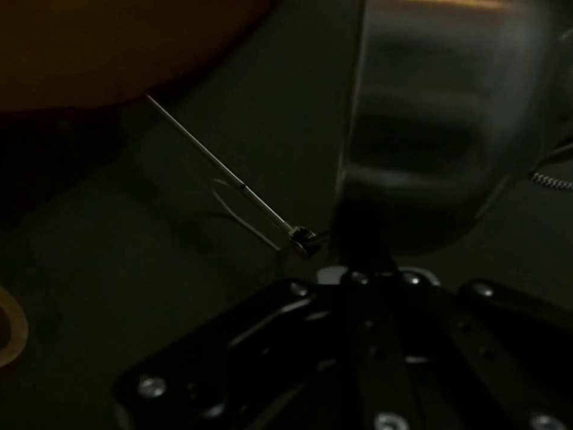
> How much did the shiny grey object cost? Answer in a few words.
Can't tell from the photo.
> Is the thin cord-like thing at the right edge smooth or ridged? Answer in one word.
Ridged
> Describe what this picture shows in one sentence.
A dim view over a black gripper shows a thin metal rod, a blurry shiny grey object close to the camera, and part of an orange-brown object at the upper left.
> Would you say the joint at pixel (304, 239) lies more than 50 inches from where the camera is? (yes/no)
no
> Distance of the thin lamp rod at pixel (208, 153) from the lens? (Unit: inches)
33.8 inches
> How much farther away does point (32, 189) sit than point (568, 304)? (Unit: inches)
13.7 inches
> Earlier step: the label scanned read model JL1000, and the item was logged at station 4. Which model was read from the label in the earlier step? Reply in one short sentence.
The label read model JL1000.
